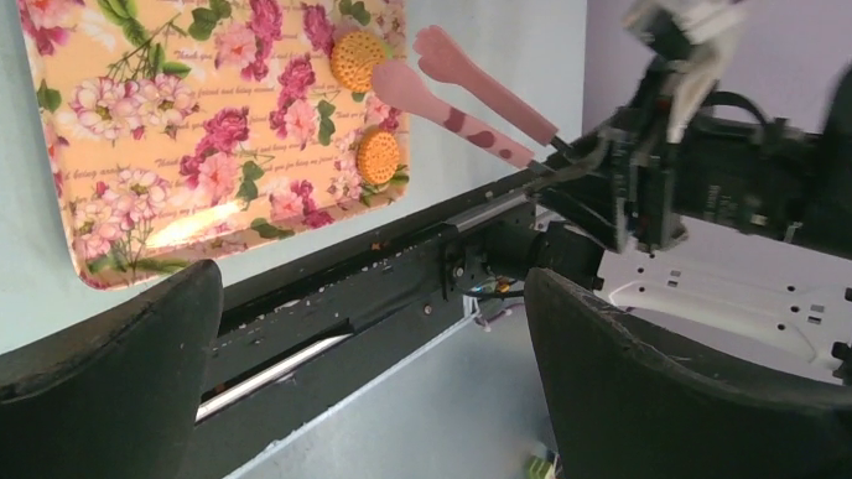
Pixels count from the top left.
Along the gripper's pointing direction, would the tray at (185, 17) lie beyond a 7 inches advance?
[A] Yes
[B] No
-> [A]
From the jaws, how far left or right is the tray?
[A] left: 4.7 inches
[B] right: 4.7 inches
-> [A]
